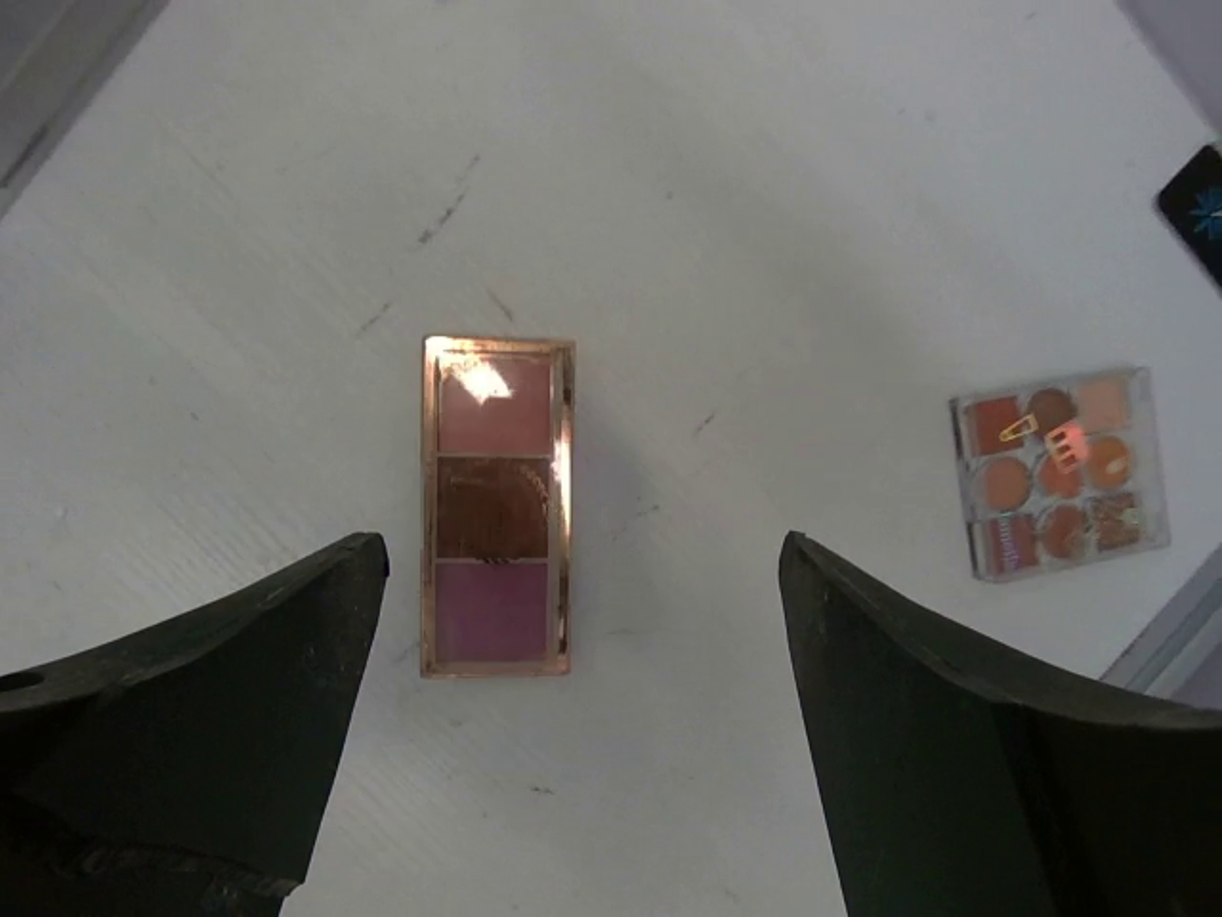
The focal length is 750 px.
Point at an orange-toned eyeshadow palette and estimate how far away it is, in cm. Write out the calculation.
Position in the image: (1058, 453)
Endpoints: (1046, 380), (1076, 566)
Apparent span = √((1076 - 1046)² + (566 - 380)²) = 188 px
Physical span ≈ 6.7 cm
Distance from the camera = focal length · physical span / apparent span = 750 · 6.7 / 188 = 26.7 cm
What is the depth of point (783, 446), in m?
0.25
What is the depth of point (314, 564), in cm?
12.2
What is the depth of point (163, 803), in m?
0.08
